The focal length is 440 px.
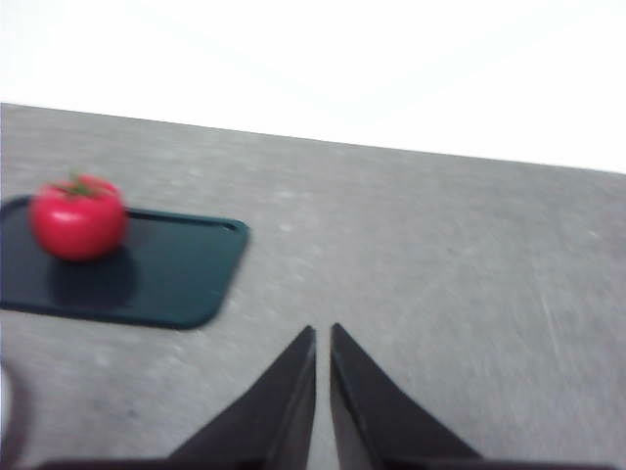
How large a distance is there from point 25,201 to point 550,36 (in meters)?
0.72

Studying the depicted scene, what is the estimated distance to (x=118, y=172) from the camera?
57.6 cm

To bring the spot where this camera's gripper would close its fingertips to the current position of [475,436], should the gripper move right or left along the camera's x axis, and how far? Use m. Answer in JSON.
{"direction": "right", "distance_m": 0.105}

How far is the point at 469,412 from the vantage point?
31.9 centimetres

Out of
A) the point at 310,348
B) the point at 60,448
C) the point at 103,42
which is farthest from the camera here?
the point at 103,42

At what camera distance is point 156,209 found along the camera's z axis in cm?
50.9

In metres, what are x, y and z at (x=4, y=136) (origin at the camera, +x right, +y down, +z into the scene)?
(-0.452, -0.139, 0.630)

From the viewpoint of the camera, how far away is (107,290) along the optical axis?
383 millimetres

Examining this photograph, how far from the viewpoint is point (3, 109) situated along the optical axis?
0.72m

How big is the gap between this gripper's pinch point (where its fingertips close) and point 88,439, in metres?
0.23

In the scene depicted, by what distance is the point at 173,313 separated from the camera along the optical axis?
0.36 metres

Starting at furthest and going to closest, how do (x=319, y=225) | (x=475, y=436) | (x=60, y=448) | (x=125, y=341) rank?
1. (x=319, y=225)
2. (x=125, y=341)
3. (x=475, y=436)
4. (x=60, y=448)

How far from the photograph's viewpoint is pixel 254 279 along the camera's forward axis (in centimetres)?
42.1

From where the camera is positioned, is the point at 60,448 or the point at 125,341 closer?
the point at 60,448

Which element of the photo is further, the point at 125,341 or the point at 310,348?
the point at 125,341

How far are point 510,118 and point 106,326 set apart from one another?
646 millimetres

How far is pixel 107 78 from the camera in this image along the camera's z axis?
72.0cm

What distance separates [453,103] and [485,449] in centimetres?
54.7

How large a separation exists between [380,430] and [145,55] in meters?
0.75

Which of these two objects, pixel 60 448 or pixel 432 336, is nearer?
pixel 60 448

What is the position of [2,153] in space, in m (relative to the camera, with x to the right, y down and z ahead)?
(-0.424, -0.107, 0.589)

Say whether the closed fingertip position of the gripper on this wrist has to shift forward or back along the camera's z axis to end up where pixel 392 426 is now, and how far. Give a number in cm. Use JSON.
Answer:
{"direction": "back", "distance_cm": 5.0}

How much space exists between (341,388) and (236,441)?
0.099 feet

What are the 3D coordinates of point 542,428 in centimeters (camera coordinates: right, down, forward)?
(15.7, 13.8, 31.5)

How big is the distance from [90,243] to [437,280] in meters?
0.33

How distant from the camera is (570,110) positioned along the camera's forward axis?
2.282ft

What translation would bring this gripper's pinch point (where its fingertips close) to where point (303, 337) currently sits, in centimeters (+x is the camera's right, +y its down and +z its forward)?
(-0.5, -0.3, -0.9)
